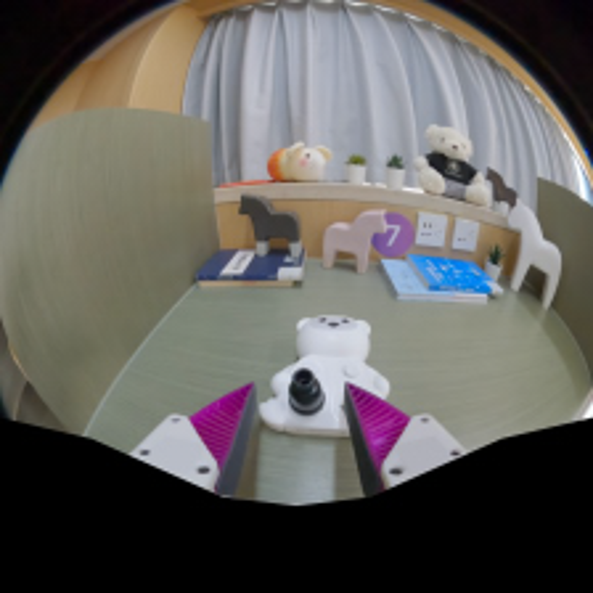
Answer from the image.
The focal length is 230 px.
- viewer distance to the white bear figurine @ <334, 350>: 24 cm.
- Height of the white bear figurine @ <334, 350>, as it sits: 8 cm.
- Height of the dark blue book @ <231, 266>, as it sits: 3 cm.
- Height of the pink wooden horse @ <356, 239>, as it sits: 14 cm.
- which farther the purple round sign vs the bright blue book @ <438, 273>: The purple round sign.
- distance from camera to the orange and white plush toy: 53 cm.
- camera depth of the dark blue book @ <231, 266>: 51 cm.
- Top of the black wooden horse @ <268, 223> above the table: 16 cm.
